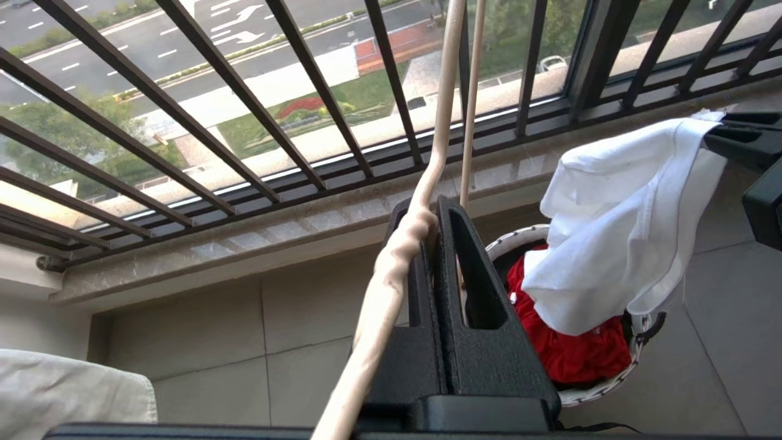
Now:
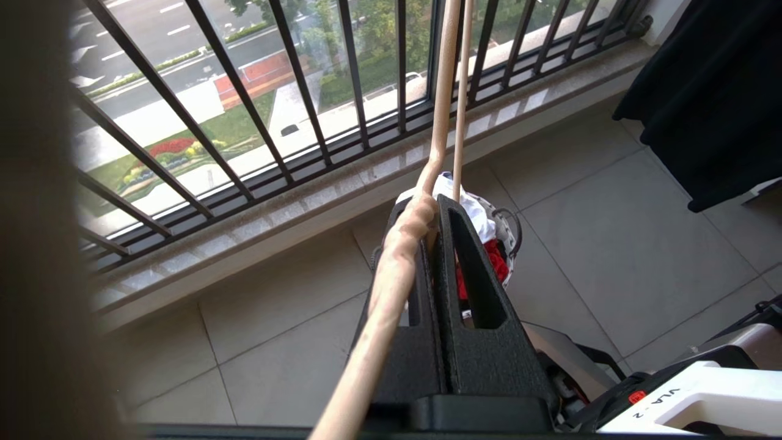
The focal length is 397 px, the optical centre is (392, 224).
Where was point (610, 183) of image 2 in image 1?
out of view
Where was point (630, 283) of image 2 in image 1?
out of view
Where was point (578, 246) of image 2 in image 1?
[745, 331]
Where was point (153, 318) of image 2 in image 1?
[217, 288]
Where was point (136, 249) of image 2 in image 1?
[201, 221]
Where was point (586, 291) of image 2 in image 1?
[744, 399]
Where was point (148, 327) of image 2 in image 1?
[211, 297]
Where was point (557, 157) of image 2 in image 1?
[739, 198]
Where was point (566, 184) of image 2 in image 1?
[746, 239]
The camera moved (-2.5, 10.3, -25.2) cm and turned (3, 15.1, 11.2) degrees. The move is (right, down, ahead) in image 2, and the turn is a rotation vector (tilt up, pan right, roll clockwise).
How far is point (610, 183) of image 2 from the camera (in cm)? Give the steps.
Match in image 1: out of view, so can't triangulate
Estimated depth ≈ 157.0 cm
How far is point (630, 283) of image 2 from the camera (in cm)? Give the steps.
Match in image 1: out of view, so can't triangulate
Estimated depth ≈ 145.8 cm
